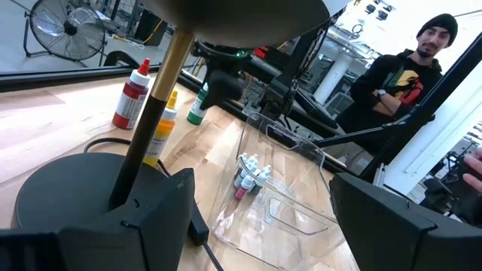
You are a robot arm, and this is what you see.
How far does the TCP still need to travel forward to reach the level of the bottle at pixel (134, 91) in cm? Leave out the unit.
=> 29.7
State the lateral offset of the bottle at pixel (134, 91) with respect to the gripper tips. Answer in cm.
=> left by 18.6
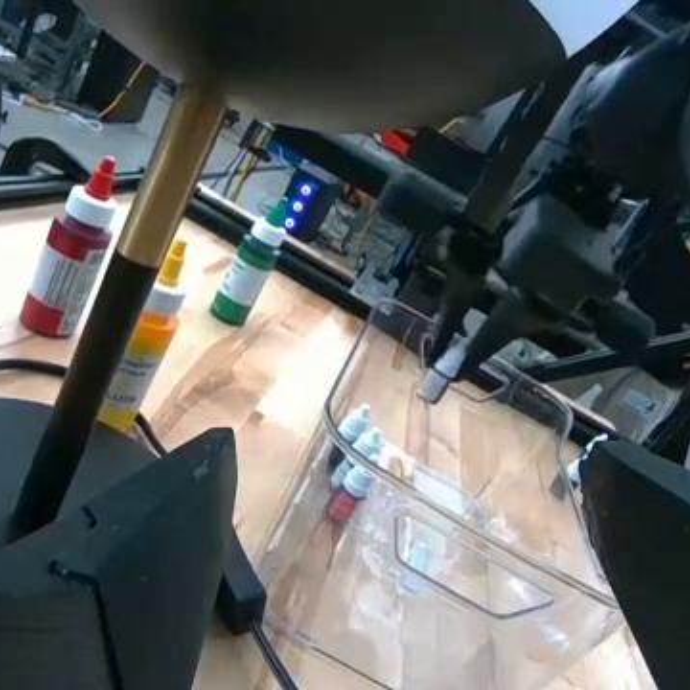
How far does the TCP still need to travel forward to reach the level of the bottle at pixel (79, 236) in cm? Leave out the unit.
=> 29.6
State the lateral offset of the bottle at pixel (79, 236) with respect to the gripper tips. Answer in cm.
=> left by 18.9
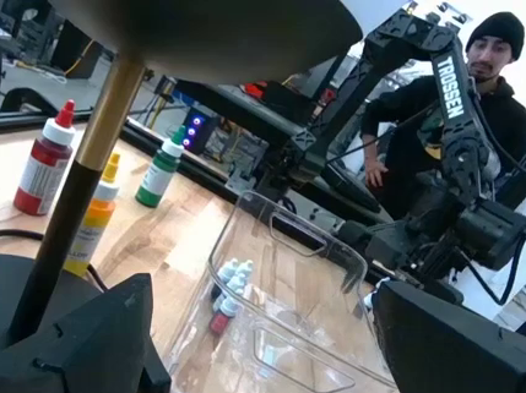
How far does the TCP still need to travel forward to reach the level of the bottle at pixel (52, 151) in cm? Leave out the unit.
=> 29.6
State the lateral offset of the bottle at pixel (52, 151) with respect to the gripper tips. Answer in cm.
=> left by 18.9
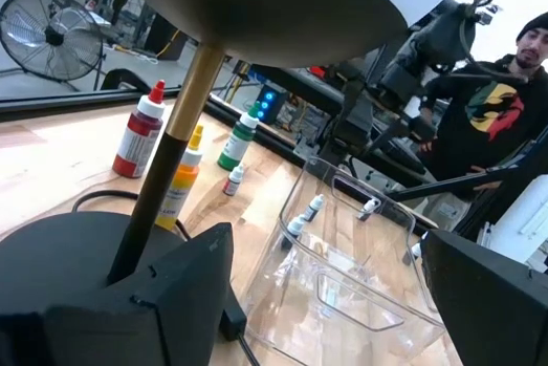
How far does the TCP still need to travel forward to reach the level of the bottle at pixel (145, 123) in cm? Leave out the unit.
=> 29.5
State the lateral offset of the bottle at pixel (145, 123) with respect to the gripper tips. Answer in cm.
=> left by 19.2
